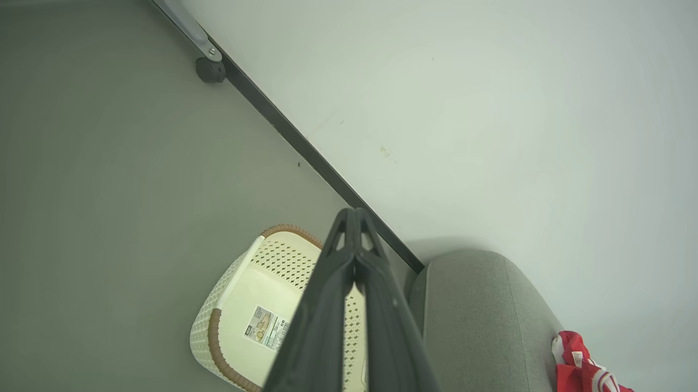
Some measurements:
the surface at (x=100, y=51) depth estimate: 45.9 cm.
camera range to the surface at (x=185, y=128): 53.2 cm.
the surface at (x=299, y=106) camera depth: 66.4 cm.
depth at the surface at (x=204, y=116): 57.3 cm.
